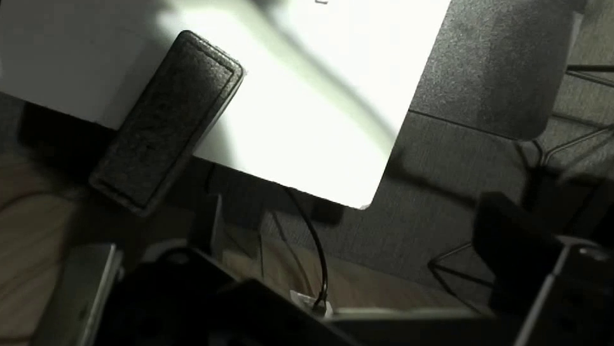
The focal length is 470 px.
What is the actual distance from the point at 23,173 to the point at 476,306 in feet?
3.92

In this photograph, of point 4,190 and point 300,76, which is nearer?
point 300,76

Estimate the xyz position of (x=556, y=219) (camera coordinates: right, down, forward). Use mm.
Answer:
(656, 121, 1300)

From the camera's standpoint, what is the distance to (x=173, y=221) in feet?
3.56

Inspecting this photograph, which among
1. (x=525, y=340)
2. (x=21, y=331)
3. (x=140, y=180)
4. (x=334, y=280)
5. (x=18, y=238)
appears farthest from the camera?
(x=334, y=280)

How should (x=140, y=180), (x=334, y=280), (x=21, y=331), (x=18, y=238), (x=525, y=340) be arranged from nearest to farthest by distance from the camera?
1. (x=525, y=340)
2. (x=140, y=180)
3. (x=21, y=331)
4. (x=18, y=238)
5. (x=334, y=280)

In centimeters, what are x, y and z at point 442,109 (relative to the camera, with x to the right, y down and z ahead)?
(11.4, -5.4, 40.5)

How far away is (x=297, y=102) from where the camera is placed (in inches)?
13.23

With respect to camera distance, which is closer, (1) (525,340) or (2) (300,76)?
(1) (525,340)

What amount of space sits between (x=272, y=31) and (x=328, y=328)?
10.88 inches

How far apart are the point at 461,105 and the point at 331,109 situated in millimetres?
132

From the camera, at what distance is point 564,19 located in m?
0.40

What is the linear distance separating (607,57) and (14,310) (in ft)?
4.62

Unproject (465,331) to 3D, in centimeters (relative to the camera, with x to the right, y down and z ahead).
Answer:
(3.1, 3.1, 9.6)

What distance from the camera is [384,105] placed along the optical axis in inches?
13.43

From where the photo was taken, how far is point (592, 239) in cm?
131.3

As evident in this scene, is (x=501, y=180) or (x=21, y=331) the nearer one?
(x=21, y=331)

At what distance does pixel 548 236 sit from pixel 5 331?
0.54 metres

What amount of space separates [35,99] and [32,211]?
60.6cm

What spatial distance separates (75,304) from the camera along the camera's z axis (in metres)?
0.09

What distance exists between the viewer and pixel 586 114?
50.34 inches

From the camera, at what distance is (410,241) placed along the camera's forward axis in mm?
1284

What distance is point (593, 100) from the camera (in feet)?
4.18
